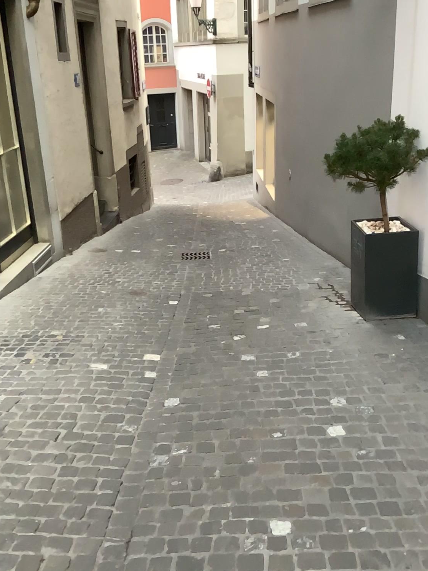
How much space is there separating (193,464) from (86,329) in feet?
7.08

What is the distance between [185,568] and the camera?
86.3 inches

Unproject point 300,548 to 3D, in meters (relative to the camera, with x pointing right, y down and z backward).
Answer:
(0.31, 0.95, -2.25)

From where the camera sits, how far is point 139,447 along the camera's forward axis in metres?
3.04

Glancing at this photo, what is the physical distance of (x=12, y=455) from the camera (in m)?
2.94

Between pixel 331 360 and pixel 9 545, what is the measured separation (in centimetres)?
232

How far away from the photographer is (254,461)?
286cm

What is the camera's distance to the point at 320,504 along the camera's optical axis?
249 cm

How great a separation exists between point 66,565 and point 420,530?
131cm

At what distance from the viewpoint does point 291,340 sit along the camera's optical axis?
4.42 meters

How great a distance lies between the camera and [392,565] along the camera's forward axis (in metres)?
2.13

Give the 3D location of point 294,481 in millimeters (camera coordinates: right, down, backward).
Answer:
(348, 848, -2667)

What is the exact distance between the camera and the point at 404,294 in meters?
4.76

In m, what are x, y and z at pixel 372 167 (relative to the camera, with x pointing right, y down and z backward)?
(1.16, -0.87, -4.51)

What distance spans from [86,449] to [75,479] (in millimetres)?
253

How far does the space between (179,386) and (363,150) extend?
2.29 m

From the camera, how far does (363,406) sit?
332cm
